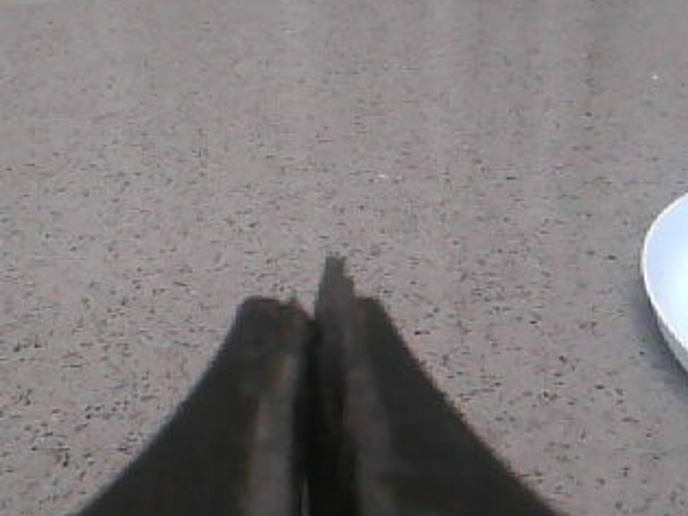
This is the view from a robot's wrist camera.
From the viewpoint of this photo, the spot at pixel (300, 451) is 3.8in away.
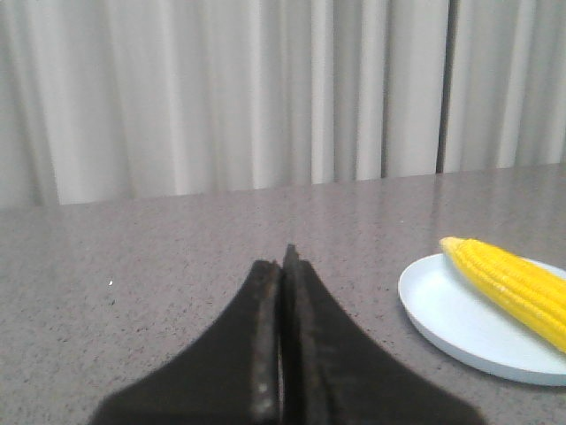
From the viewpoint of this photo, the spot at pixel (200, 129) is 28.6in away.
